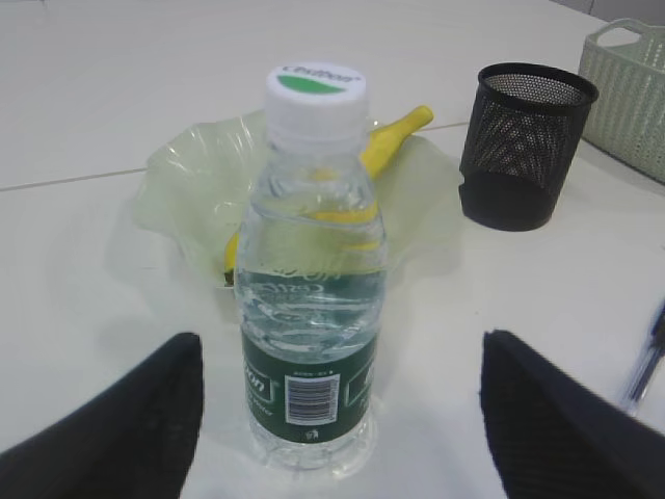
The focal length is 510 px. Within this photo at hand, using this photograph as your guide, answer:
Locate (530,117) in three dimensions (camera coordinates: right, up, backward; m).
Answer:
(0.132, 0.077, -0.345)

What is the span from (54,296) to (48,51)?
18.66 inches

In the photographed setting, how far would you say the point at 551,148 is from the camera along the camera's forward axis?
14.10 inches

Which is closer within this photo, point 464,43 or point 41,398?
point 41,398

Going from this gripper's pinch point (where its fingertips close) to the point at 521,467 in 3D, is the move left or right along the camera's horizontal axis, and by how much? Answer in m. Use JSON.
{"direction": "right", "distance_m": 0.034}

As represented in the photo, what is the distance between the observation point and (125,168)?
1.454ft

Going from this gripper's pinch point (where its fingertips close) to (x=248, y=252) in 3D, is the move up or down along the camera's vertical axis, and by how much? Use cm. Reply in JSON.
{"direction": "up", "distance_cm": 2.5}

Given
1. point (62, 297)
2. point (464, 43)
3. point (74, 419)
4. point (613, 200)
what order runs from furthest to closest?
point (464, 43)
point (613, 200)
point (62, 297)
point (74, 419)

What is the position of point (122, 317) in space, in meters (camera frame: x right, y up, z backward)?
(-0.127, -0.051, -0.309)

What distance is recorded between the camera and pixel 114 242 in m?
0.36

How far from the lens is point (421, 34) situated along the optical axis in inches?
31.35

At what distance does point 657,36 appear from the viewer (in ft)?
1.78

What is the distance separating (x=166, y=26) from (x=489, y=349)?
2.570 ft

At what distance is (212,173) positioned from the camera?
0.39 meters

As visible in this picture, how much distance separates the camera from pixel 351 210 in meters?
0.17

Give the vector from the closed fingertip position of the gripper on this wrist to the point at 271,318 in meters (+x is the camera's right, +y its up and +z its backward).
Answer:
(-0.024, 0.001, -0.060)

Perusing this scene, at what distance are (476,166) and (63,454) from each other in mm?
357

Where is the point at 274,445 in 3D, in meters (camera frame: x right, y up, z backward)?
(-0.026, -0.095, -0.228)

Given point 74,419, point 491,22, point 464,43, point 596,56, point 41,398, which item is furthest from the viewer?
point 491,22

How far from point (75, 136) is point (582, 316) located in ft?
1.49

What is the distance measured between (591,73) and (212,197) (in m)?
0.38

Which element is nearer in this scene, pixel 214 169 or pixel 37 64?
pixel 214 169

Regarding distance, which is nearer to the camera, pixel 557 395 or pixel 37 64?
pixel 557 395

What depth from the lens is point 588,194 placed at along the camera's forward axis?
0.45m

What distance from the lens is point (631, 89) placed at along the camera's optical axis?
1.494 ft

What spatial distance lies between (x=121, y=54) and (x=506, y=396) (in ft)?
2.26

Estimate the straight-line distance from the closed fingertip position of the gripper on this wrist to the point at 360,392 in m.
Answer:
0.10
